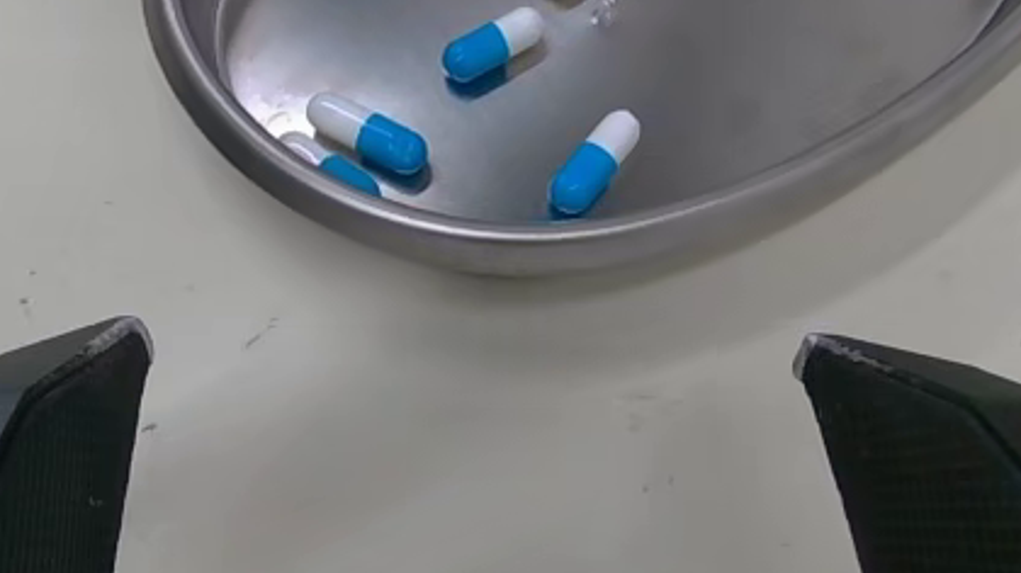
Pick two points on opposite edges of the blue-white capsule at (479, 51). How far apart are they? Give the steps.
Physical size ≈ 1.9 cm
Endpoints: (444, 69), (540, 21)
Apparent size = sqrt((540 - 444)^2 + (69 - 21)^2) = 107 px
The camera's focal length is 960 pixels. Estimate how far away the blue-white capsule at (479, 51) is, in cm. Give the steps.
Distance from the camera = focal length * physical size / apparent size = 960 * 1.9 / 107 = 17.0 cm
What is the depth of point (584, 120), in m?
0.16
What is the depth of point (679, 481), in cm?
13.9
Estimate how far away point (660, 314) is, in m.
0.15
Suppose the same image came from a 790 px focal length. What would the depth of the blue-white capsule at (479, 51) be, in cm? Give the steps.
Distance from the camera = focal length * physical size / apparent size = 790 * 1.9 / 107 = 14.0 cm
